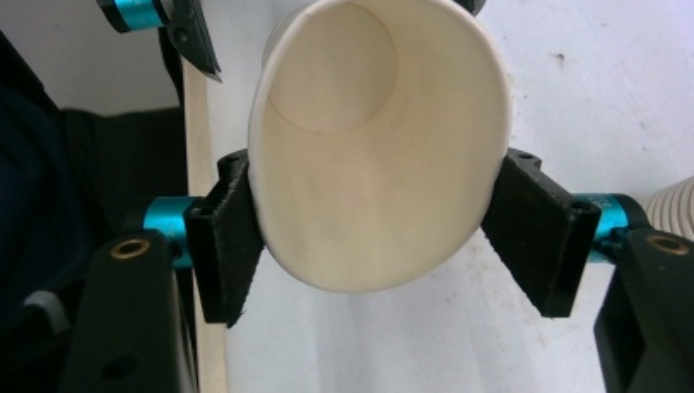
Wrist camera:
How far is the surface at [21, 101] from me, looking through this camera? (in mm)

322

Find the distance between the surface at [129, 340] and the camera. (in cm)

5.1

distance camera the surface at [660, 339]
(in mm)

56

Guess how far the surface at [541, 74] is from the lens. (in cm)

27.1

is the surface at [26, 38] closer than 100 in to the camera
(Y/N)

Y

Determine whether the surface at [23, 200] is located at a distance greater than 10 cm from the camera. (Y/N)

Y

